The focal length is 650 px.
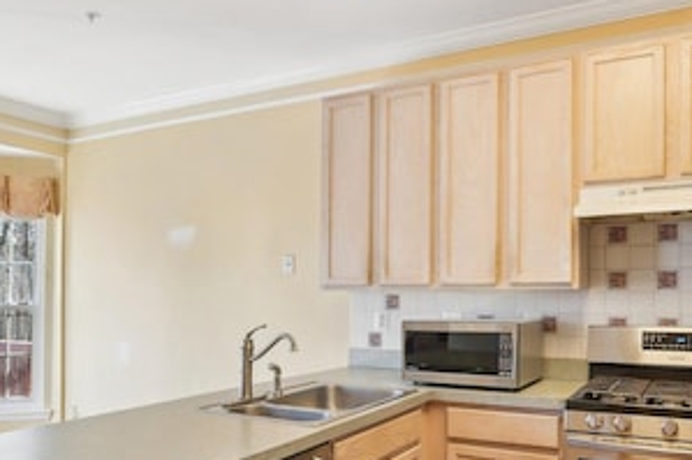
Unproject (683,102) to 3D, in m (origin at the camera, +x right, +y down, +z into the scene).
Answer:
(1.33, -0.49, 2.61)

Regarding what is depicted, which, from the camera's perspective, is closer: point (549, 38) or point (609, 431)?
point (609, 431)

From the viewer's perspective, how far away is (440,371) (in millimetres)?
2844

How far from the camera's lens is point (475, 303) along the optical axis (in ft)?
10.7

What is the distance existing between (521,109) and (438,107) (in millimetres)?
400

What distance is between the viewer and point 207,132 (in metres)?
4.29

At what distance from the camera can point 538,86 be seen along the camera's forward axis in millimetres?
2917

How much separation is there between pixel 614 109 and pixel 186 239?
2.71m

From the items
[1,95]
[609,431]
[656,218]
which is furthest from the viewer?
[1,95]

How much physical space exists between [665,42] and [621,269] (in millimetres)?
949

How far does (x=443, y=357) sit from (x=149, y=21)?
2118 millimetres

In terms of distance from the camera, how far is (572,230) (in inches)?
109

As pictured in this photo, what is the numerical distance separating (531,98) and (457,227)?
0.64 meters

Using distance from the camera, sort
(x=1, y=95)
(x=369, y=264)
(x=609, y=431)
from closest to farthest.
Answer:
(x=609, y=431) < (x=369, y=264) < (x=1, y=95)

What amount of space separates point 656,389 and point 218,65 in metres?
2.85

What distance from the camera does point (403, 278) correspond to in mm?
3127

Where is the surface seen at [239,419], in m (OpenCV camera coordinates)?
(-0.35, 0.63, 2.09)

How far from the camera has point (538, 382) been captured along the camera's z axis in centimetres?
293

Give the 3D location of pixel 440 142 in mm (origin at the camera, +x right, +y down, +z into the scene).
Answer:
(451, -394, 3121)

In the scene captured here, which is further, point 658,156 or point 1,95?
point 1,95

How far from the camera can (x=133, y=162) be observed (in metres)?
4.62

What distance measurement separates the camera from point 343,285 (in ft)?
10.9

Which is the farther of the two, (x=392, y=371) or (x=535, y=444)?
(x=392, y=371)
